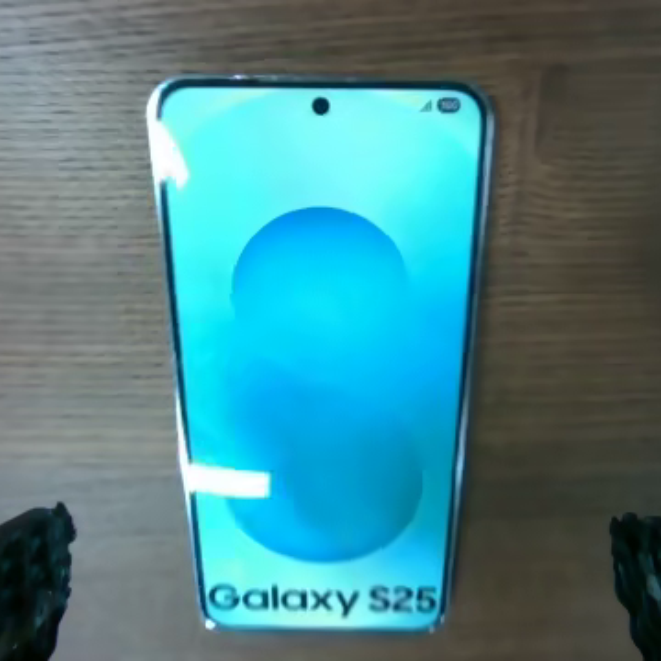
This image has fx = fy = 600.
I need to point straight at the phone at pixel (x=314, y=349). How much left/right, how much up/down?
0.8 centimeters to the left and 0.8 centimeters up.

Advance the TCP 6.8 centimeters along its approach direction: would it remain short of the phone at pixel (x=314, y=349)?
no

